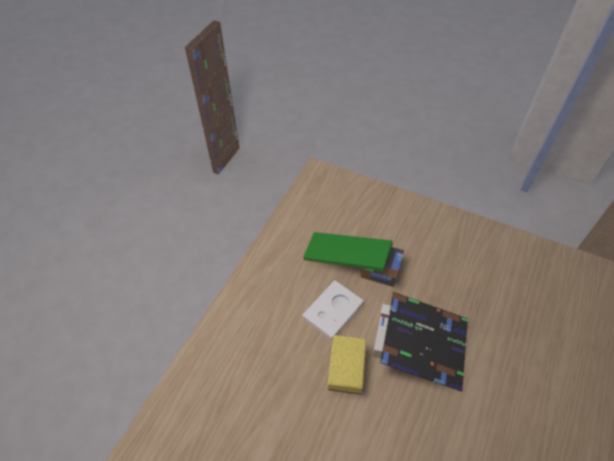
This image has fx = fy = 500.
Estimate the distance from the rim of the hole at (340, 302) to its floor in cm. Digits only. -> 0.9
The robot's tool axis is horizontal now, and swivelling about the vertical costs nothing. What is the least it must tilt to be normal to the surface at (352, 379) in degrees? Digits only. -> 90
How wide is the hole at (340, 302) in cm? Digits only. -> 3.3
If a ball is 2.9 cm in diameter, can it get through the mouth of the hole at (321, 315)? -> no
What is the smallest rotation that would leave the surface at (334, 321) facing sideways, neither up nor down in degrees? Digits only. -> 90
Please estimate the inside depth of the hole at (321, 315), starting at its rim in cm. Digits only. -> 0.7
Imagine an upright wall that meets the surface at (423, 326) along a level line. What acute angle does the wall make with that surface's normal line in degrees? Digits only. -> 14
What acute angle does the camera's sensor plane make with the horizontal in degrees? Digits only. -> 37
